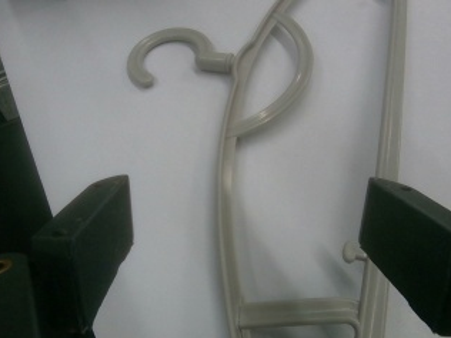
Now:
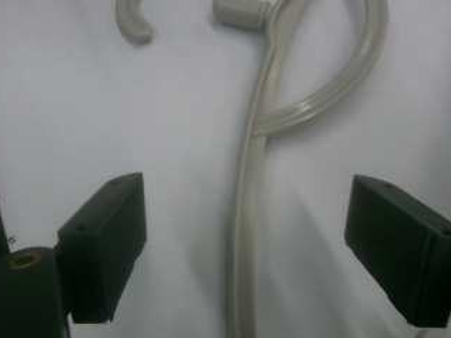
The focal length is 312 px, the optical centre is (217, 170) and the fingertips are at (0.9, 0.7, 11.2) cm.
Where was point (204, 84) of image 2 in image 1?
[191, 111]
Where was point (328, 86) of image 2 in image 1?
[278, 100]
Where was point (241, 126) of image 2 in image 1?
[219, 133]
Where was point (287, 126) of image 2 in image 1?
[251, 128]
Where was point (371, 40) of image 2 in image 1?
[303, 70]
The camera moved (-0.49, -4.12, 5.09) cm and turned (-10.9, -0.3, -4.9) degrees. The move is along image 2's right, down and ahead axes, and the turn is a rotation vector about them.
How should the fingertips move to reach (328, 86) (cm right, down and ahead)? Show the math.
Match in image 1: (278, 100)
Lens distortion: small
Without the rotation = (278, 100) rotated by (10.9, 0.3, 4.9) degrees = (292, 40)
Shift in y = 40 − 86 = -46 px
Pixels from centre = 40 − 170 = -130 px
Depth = (focal length × move down − pixels from centre × move ahead) / shift = (312 × (-4.12) − (-130) × 5.09) / (-46) = (-1285.44 − (-661.7)) / (-46) = -623.74 / (-46) = 13.6 cm
Right of the camera = (x − centre x) × depth / focal length = (328 − 217) × 13.6 / 312 = 4.8 cm
Down from the camera = (y − centre y) × depth / focal length = (86 − 170) × 13.6 / 312 = -3.7 cm
Offset = (right, down, depth) − fingertips = (4.8, -3.7, 13.6) − (0.9, 0.7, 11.2) = (3.9, -4.4, 2.4) cm
Would closing now pinch that exact spot? no
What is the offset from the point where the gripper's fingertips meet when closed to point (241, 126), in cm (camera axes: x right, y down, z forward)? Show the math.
Match in image 1: (219, 133)
Lens distortion: small
Without the rotation = (219, 133) rotated by (10.9, 0.3, 4.9) degrees = (227, 71)
Shift in y = 71 − 126 = -55 px
Pixels from centre = 71 − 170 = -99 px
Depth = (focal length × move down − pixels from centre × move ahead) / shift = (312 × (-4.12) − (-99) × 5.09) / (-55) = (-1285.44 − (-503.91)) / (-55) = -781.53 / (-55) = 14.2 cm
Right of the camera = (x − centre x) × depth / focal length = (241 − 217) × 14.2 / 312 = 1.1 cm
Down from the camera = (y − centre y) × depth / focal length = (126 − 170) × 14.2 / 312 = -2.0 cm
Offset = (right, down, depth) − fingertips = (1.1, -2.0, 14.2) − (0.9, 0.7, 11.2) = (0.2, -2.7, 3.0) cm
Would closing now pinch that exact spot? no
